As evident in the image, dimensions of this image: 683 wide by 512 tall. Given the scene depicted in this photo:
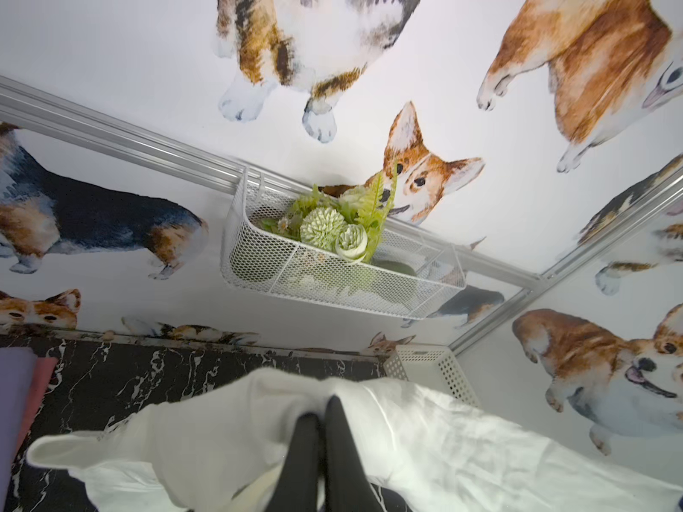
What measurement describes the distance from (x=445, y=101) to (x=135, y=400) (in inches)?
27.00

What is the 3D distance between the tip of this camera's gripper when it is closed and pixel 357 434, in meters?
0.098

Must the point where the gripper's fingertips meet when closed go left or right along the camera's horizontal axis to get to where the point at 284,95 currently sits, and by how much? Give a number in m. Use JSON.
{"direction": "left", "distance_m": 0.063}

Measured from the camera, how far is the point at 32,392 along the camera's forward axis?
41.7cm

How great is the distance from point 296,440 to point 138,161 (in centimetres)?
38.0

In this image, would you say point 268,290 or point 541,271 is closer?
point 268,290

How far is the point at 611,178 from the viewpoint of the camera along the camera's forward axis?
601mm

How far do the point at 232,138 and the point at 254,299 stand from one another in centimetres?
33.2

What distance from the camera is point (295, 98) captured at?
34.4 centimetres

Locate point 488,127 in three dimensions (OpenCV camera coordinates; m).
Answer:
(0.220, -0.183, 0.446)

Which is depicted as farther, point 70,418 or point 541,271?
point 541,271

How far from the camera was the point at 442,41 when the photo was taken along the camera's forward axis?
0.346 m

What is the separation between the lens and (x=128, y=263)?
0.453 meters

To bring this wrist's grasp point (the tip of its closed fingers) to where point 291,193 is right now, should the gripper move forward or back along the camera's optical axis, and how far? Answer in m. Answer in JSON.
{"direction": "forward", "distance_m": 0.307}

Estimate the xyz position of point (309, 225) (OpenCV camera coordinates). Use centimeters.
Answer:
(-4.1, -3.7, 35.7)

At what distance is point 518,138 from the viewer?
1.554ft

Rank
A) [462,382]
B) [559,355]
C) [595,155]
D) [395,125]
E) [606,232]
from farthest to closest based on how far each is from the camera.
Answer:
[462,382] > [559,355] > [606,232] > [595,155] > [395,125]

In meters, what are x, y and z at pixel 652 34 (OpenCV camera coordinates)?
(0.421, -0.283, 0.414)

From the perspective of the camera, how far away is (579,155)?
0.536 meters

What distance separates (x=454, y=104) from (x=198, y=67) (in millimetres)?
331

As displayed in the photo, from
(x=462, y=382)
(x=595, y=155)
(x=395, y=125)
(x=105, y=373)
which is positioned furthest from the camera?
(x=462, y=382)

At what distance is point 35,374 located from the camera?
42.5 centimetres

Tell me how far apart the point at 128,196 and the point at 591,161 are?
780 millimetres

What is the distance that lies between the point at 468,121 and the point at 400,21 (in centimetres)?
17.4

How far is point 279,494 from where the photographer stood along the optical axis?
0.196 ft

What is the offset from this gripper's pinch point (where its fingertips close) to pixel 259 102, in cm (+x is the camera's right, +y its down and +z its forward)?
(-9.3, -22.3, 24.0)
